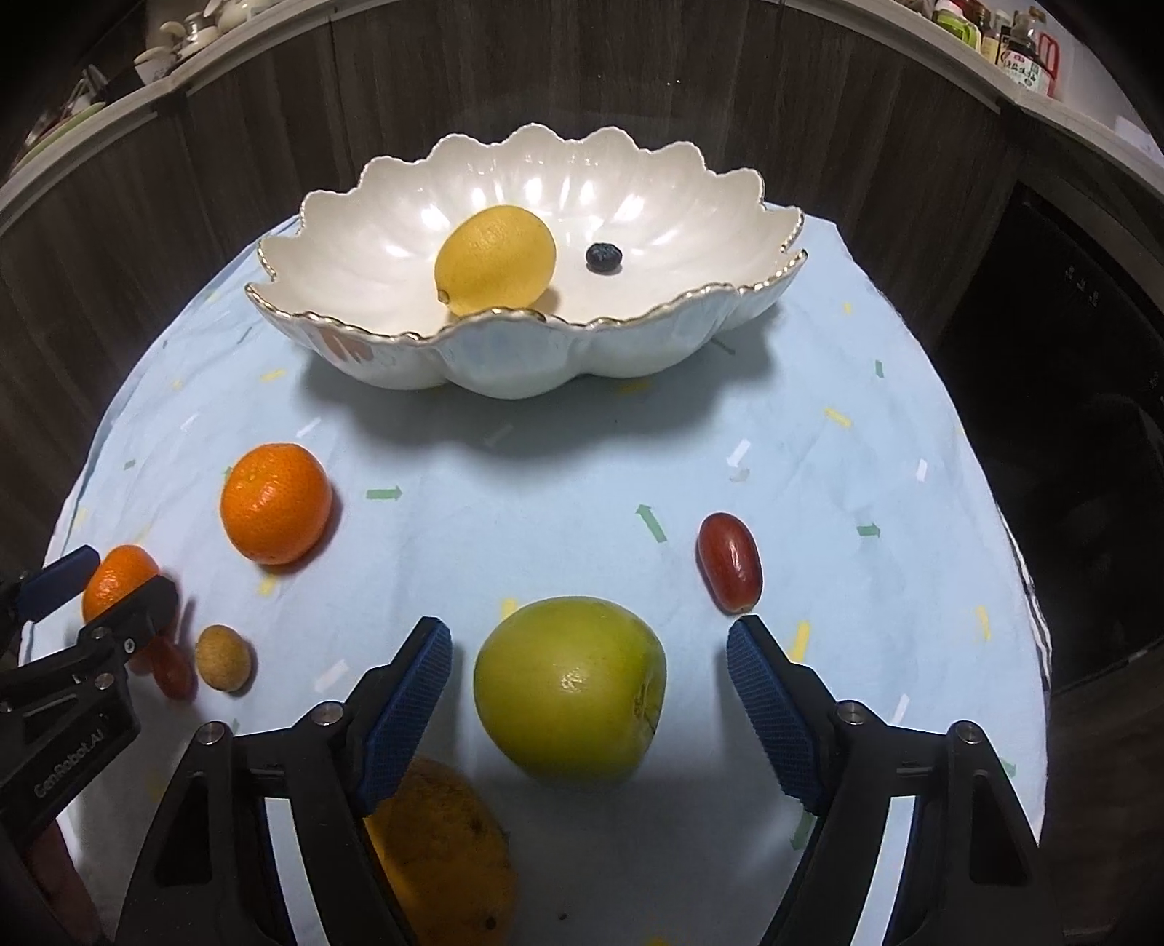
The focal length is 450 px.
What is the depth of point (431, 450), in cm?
17.1
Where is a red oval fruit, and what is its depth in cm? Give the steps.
Pixel: (725, 546)
Endpoints: (701, 572), (757, 553)
Apparent size = sqrt((757 - 701)**2 + (572 - 553)**2) = 59 px
Real size ~ 1.9 cm
Distance from the camera = focal length * real size / apparent size = 450 * 1.9 / 59 = 14.5 cm
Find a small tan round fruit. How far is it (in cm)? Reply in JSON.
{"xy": [220, 652], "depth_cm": 10.3}
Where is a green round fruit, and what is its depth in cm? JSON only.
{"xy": [572, 674], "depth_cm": 8.8}
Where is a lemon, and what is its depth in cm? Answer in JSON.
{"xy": [499, 260], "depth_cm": 16.8}
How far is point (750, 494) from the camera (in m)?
0.162
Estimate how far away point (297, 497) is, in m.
0.128
